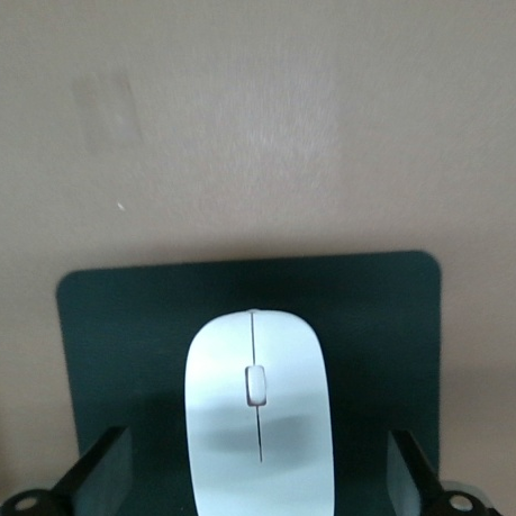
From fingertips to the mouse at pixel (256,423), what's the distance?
Around 16 millimetres, I'd say.
